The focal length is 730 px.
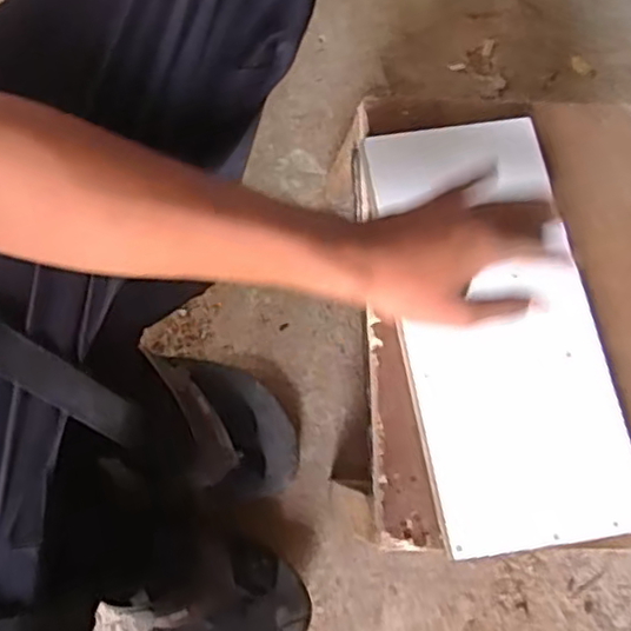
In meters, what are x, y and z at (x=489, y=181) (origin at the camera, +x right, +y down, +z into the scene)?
(0.115, -0.094, 0.501)

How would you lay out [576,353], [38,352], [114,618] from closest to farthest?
[38,352]
[576,353]
[114,618]

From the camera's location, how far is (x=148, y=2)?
38.0cm

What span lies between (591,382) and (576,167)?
0.160 metres

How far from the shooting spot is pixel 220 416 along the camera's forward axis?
696 millimetres

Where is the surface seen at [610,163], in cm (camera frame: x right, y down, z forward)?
(21.8, -12.0, 56.6)

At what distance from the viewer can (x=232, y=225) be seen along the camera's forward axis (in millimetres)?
382

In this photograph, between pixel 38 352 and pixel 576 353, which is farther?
pixel 576 353

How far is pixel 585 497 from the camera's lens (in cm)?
52.1

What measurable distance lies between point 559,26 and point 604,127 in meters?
0.334

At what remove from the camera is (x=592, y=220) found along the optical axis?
1.857 feet

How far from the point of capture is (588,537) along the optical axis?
1.693 feet

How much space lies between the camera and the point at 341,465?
2.360 ft

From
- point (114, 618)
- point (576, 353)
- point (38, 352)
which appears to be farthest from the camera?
point (114, 618)

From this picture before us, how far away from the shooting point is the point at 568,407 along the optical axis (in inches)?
20.89

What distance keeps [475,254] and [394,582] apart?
37.8 centimetres

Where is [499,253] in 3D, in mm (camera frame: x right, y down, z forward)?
(109, -42, 457)

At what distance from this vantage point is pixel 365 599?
0.715m

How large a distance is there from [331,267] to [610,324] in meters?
0.249

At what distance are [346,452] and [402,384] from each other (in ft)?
0.697

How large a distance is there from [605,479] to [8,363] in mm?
383
